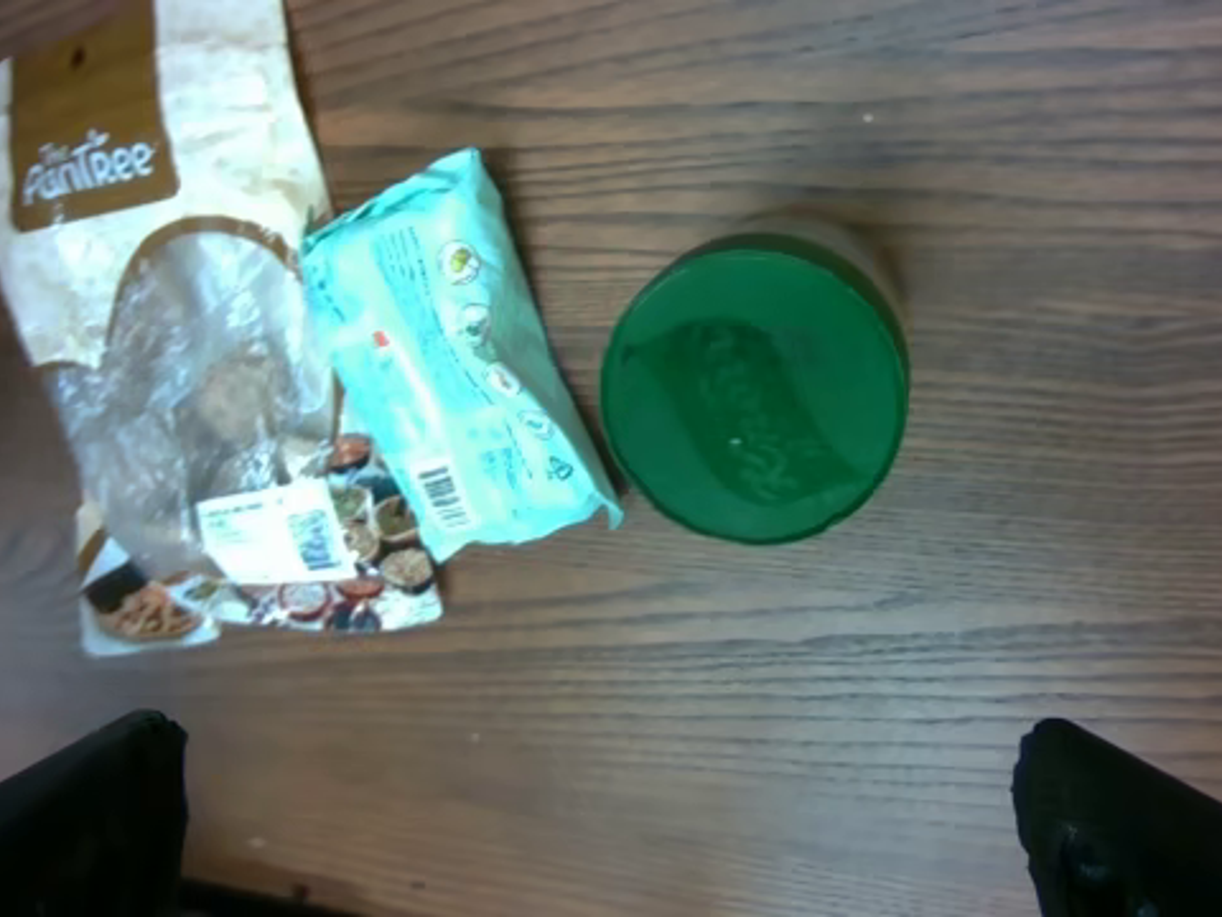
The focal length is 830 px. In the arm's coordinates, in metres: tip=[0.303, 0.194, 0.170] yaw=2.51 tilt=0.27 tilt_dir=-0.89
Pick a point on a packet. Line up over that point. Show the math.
Packet: at (416, 284)
Going straight down, the gripper lands at: (734, 467)
Gap right in the image ≈ -0.102 m
Gap up in the image ≈ 0.027 m
Image right, in the arm's axes = (cos(yaw), sin(yaw)) = (cos(2.51), sin(2.51)) = (-0.807, 0.590)
Image up, in the arm's axes = (-sin(yaw), cos(yaw)) = (-0.590, -0.807)
Move = gap right * image right + gap up * image up = -0.102 * (-0.807, 0.590) + 0.027 * (-0.590, -0.807) = (0.066, -0.082) m
New position = tip + move = (0.303, 0.194) + (0.066, -0.082) = (0.369, 0.112) m
Distance to move = sqrt(0.066^2 + (-0.082)^2) = 0.105 m
Lined up before the move (within 0.02 m)? 0.105 >= 0.02, so no
